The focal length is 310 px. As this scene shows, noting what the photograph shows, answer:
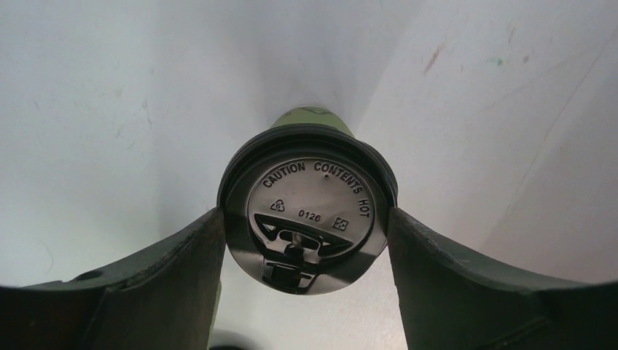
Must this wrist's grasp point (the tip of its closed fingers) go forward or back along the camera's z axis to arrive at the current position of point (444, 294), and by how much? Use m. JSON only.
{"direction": "back", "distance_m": 0.066}

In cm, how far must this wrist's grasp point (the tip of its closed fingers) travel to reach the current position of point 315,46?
13.3

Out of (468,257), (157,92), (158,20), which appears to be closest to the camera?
(468,257)

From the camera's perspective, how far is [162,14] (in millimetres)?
215

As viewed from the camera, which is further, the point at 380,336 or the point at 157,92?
the point at 380,336

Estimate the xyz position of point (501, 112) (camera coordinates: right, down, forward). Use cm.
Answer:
(14.9, -5.0, 24.3)

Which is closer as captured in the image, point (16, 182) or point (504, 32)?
point (504, 32)

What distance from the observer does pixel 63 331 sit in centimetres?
5.3

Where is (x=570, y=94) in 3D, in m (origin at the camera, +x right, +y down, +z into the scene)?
(0.199, -0.062, 0.236)

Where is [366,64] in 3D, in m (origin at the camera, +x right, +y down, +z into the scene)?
(0.041, -0.082, 0.229)

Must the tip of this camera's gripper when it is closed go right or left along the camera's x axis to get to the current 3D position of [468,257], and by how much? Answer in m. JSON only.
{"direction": "right", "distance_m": 0.045}

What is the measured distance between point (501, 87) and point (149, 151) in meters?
0.284

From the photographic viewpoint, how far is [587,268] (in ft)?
1.019

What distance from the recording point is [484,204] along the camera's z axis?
28.0 cm

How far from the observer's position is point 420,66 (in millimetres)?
229

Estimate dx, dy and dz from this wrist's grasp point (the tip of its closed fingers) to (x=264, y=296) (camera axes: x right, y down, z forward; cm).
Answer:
(-4.7, 11.0, 18.3)

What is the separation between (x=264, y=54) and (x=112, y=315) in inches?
7.95

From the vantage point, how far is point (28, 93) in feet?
0.789

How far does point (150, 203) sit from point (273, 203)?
192mm

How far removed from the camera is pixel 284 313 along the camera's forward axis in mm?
344

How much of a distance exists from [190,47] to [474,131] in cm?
22.7

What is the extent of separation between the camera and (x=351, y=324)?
0.351 m

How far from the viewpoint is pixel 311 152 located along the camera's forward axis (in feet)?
0.427

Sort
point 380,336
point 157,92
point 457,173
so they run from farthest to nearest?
point 380,336 → point 457,173 → point 157,92

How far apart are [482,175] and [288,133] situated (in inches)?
8.19

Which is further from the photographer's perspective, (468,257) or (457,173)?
(457,173)

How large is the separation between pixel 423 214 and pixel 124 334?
262mm
